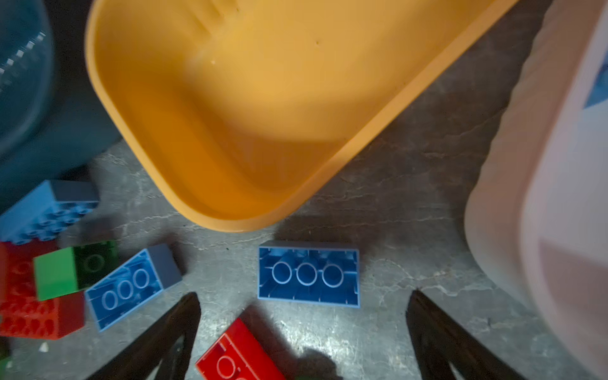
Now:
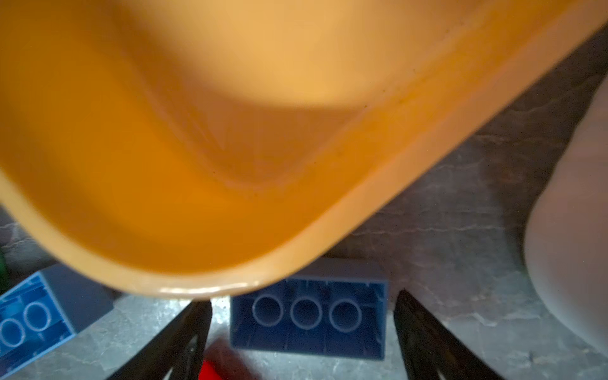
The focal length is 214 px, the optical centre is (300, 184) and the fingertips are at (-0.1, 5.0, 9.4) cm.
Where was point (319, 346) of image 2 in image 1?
[316, 298]
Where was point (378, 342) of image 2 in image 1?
[355, 294]
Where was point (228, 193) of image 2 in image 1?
[257, 198]
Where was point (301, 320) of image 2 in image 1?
[303, 279]
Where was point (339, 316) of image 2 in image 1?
[328, 276]
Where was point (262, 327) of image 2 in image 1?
[278, 284]
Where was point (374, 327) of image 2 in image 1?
[352, 283]
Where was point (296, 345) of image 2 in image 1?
[300, 297]
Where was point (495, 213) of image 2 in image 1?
[445, 208]
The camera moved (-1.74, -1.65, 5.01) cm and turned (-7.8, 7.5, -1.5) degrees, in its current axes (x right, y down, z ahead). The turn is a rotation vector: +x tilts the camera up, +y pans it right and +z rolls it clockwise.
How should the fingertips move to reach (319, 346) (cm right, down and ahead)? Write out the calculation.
In image 1: (316, 298)
Lens distortion: small
Without the rotation = (316, 298) rotated by (7.8, -7.5, 1.5) degrees = (285, 263)
Shift in y = 263 - 346 = -83 px
Pixels from centre = 263 - 184 = 79 px
Depth = (focal length · move down - pixels from centre · move ahead) / shift = (214 · (-1.65) - 79 · 5.01) / (-83) = (-353.1 - 395.79) / (-83) = -748.89 / (-83) = 9.0 cm
Right of the camera ≈ 0.8 cm
Down from the camera ≈ 6.4 cm
Offset = (right, down, depth) - fingertips = (0.8, 6.4, 9.0) - (-0.1, 5.0, 9.4) = (0.9, 1.4, -0.4) cm
Between the fingers? maybe
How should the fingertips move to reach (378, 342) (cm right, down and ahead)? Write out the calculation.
In image 1: (355, 294)
Lens distortion: small
Without the rotation = (355, 294) rotated by (7.8, -7.5, 1.5) degrees = (321, 258)
Shift in y = 258 - 342 = -84 px
Pixels from centre = 258 - 184 = 74 px
Depth = (focal length · move down - pixels from centre · move ahead) / shift = (214 · (-1.65) - 74 · 5.01) / (-84) = (-353.1 - 370.74) / (-84) = -723.84 / (-84) = 8.6 cm
Right of the camera ≈ 3.2 cm
Down from the camera ≈ 6.0 cm
Offset = (right, down, depth) - fingertips = (3.2, 6.0, 8.6) - (-0.1, 5.0, 9.4) = (3.3, 1.0, -0.8) cm
Between the fingers? maybe
